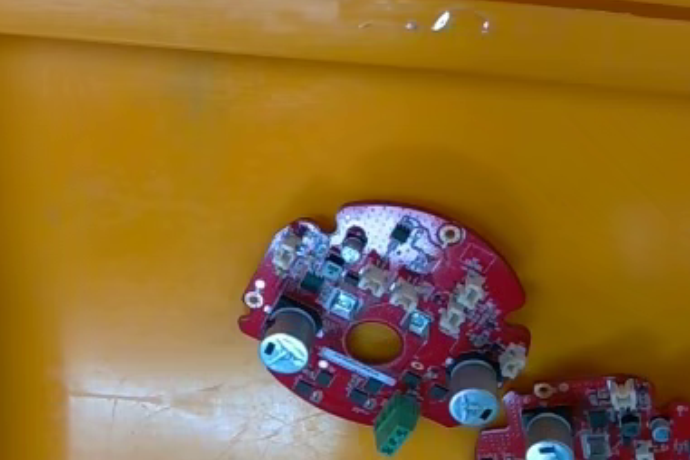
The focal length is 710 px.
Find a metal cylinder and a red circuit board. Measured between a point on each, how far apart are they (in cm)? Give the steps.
Metal cylinder: at (288, 339), depth ≈ 22.1 cm
Red circuit board: at (412, 274), depth ≈ 22.4 cm
Gap across the image ≈ 4.3 cm
Depth gap = 22.4 - 22.1 = 0.3 cm
Total distance = sqrt(gap across the image^2 + depth gap^2) = sqrt(4.3^2 + 0.3^2) = 4.3 cm
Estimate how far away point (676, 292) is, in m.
0.240
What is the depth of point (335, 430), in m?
0.262
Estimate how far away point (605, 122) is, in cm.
21.9
